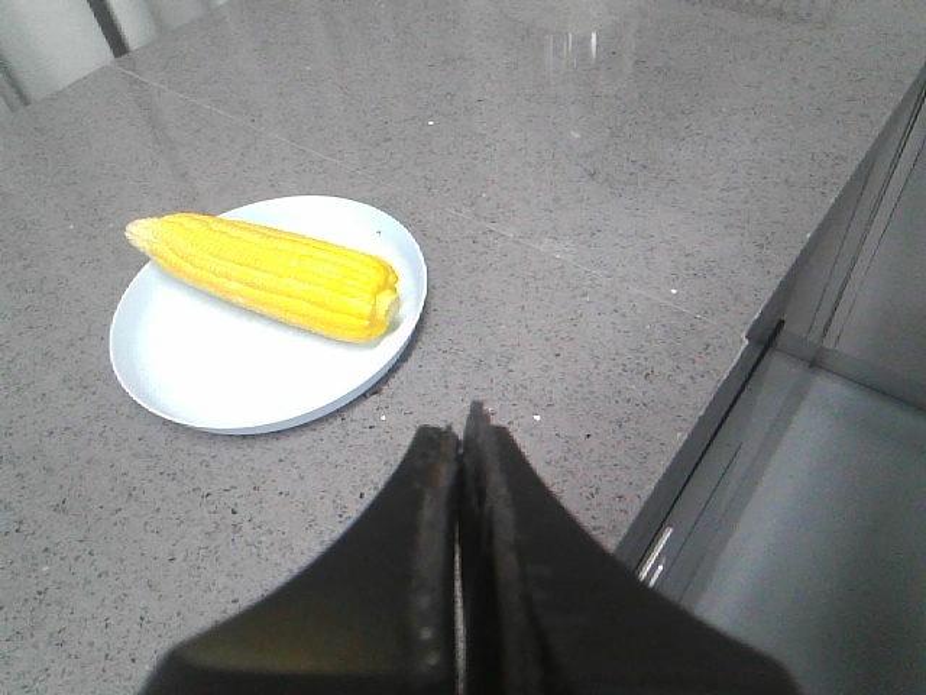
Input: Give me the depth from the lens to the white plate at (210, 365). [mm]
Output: 407 millimeters
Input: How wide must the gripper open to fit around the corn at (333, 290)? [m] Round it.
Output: 0.05 meters
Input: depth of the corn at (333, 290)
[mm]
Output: 379 millimeters
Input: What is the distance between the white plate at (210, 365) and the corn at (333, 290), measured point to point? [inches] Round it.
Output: 4 inches
